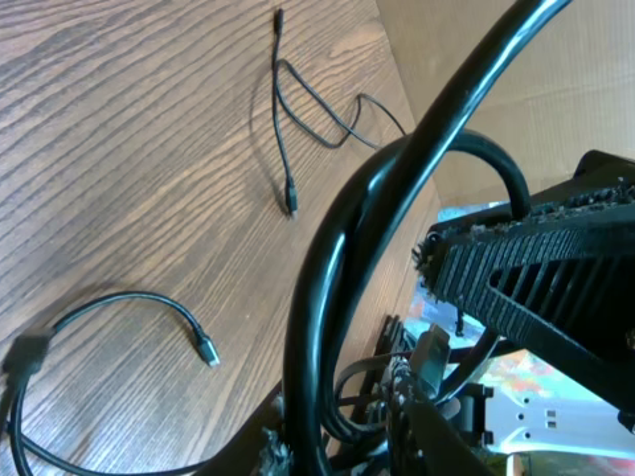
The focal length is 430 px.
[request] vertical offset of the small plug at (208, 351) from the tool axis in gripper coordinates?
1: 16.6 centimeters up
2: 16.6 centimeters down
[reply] 2
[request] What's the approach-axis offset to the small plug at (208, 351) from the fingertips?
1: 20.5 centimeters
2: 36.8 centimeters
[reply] 1
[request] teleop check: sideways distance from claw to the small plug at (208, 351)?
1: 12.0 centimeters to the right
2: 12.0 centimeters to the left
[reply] 2
